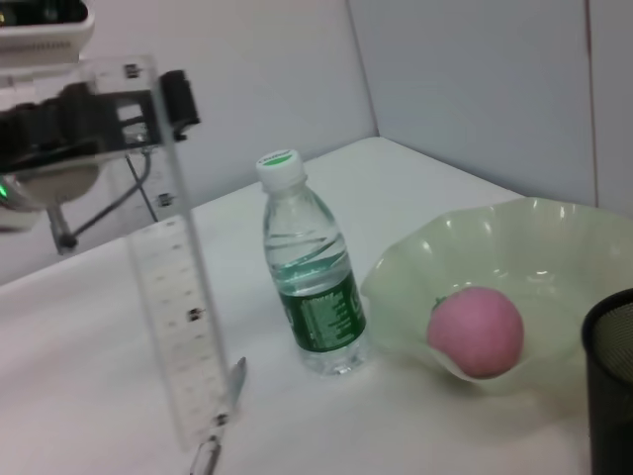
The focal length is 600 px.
Two claims: the bottle at <312, 287> is to the left of the peach, or the bottle at <312, 287> is to the right of the peach, from the camera's view. Which direction appears in the true claim: left or right?
Left.
Seen from in front of a backlit sign showing this photo, does the bottle at <312, 287> appear to the left or right of the peach?
Left.
